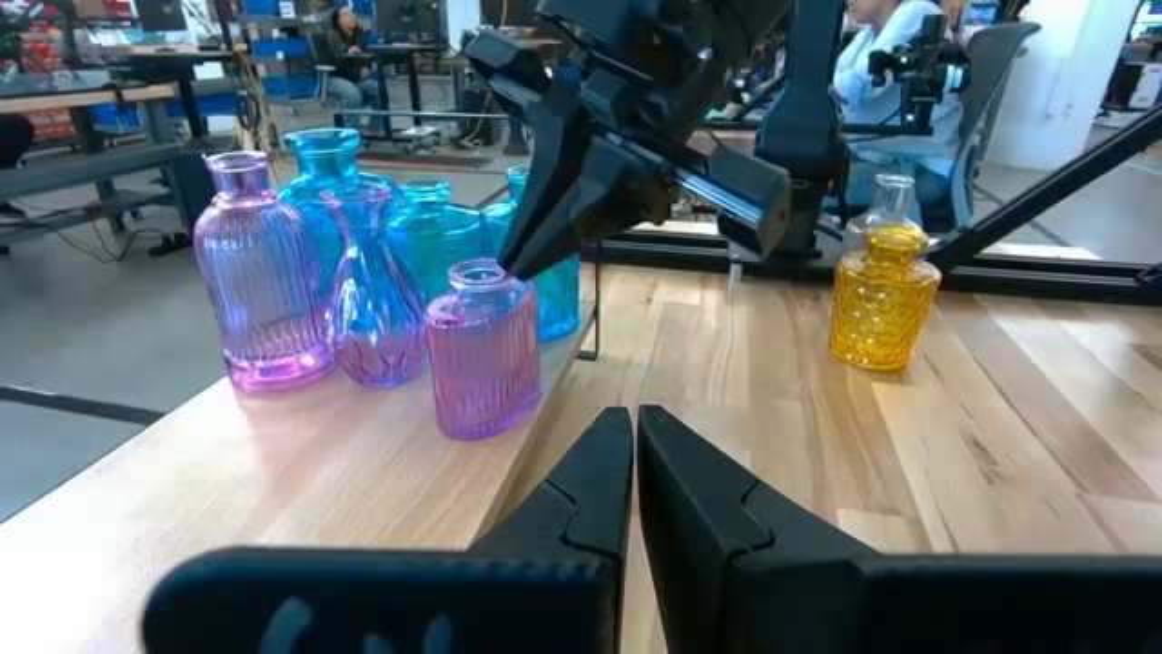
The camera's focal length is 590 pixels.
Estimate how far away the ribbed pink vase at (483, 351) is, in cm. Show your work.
Actual span ≈ 9.3 cm
Edges: (478, 258), (488, 436)
Span in pixels = √((488 − 478)² + (436 − 258)²) = 178 px
Distance = focal length × actual span ÷ span in pixels = 590 × 9.3 ÷ 178 = 30.8 cm
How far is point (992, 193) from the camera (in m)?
3.611
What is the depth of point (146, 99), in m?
3.224
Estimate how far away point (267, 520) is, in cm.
24.8
